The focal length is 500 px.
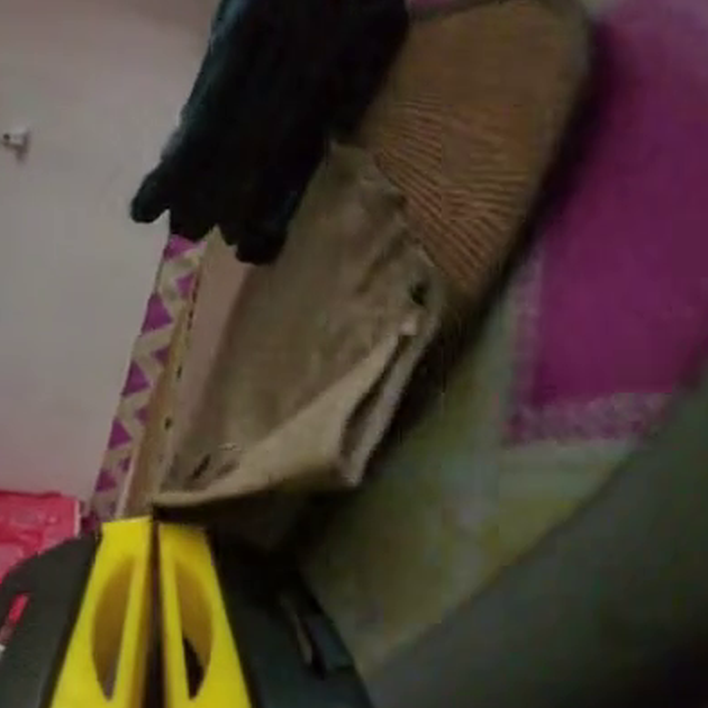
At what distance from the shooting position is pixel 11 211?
2268 mm

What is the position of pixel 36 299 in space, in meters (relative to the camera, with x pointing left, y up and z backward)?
(1.732, 0.407, -2.539)

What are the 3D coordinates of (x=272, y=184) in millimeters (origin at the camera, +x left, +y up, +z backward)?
(93, 224, -673)

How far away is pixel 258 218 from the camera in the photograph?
70.8cm

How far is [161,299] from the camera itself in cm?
260.9

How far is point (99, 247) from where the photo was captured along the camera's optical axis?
2.465 metres

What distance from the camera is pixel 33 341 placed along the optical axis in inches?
104.52

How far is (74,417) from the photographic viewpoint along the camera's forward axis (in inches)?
116.51

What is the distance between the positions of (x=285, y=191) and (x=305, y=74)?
0.554 feet

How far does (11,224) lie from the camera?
2305mm

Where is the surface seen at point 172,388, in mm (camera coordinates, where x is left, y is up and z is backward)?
(724, -122, -1973)

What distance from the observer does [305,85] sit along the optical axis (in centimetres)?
56.3

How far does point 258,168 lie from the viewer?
0.646 m
